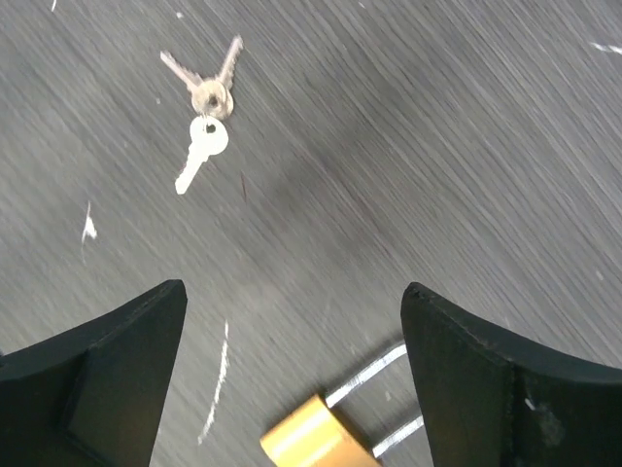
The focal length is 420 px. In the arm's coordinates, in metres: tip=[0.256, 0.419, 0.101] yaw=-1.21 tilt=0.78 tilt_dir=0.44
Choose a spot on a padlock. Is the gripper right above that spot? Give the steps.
Padlock: pixel (310, 442)
Where the gripper would land: (304, 256)
Offset right in the picture ~ 0.004 m
Offset up in the picture ~ -0.103 m
Picture right, in the arm's axes = (cos(yaw), sin(yaw)) = (cos(-1.21), sin(-1.21)) = (0.353, -0.936)
Picture up, in the arm's axes = (-sin(yaw), cos(yaw)) = (0.936, 0.353)
Move = offset right * picture right + offset up * picture up = 0.004 * (0.353, -0.936) + (-0.103) * (0.936, 0.353) = (-0.095, -0.040) m
Goal = tip + move = (0.256, 0.419) + (-0.095, -0.040) = (0.161, 0.379) m
Length of the move = sqrt((-0.095)**2 + (-0.040)**2) = 0.103 m
Lined up (within 0.02 m)? 0.103 >= 0.02, so no
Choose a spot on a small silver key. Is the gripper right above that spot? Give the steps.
Small silver key: pixel (207, 130)
Where the gripper would land: (304, 256)
Offset right in the picture ~ -0.052 m
Offset up in the picture ~ 0.069 m
Picture right, in the arm's axes = (cos(yaw), sin(yaw)) = (cos(-1.21), sin(-1.21)) = (0.353, -0.936)
Picture up, in the arm's axes = (-sin(yaw), cos(yaw)) = (0.936, 0.353)
Move = offset right * picture right + offset up * picture up = -0.052 * (0.353, -0.936) + 0.069 * (0.936, 0.353) = (0.046, 0.073) m
Goal = tip + move = (0.256, 0.419) + (0.046, 0.073) = (0.302, 0.492) m
Length of the move = sqrt(0.046**2 + 0.073**2) = 0.086 m
Lined up (within 0.02 m)? 0.086 >= 0.02, so no
